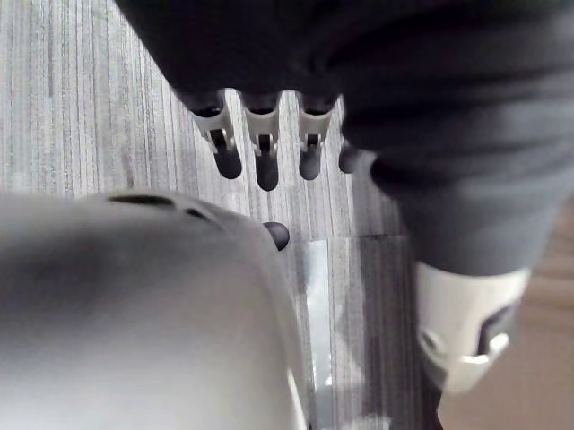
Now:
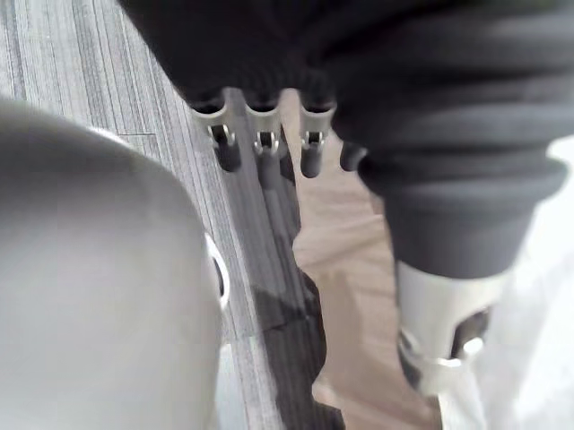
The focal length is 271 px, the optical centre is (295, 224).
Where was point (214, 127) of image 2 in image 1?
on the gripper
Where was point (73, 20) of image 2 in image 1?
out of view
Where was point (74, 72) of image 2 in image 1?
out of view
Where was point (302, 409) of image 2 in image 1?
[390, 323]
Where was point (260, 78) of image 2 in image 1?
on the gripper
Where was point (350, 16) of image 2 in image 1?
on the gripper
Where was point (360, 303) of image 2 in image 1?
hidden
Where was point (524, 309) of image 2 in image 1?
out of view
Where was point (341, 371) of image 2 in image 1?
hidden
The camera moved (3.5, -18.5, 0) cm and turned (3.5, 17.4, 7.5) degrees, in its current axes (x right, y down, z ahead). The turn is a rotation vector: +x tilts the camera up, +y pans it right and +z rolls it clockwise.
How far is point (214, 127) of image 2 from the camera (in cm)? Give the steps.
Same point in image 1: it moves with the camera, so can't triangulate
Depth ≈ 13.1 cm
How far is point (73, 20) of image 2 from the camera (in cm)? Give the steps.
Same point in image 1: out of view, so can't triangulate
Depth ≈ 56.4 cm
